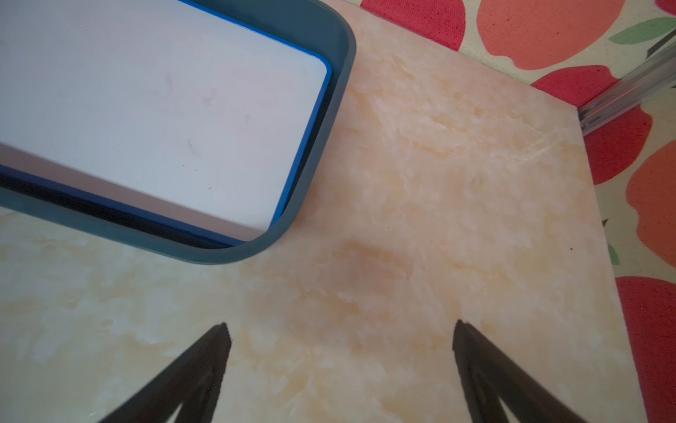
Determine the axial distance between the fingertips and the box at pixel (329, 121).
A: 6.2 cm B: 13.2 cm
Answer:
B
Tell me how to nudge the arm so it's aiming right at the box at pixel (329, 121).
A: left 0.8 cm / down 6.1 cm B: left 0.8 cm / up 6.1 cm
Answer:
B
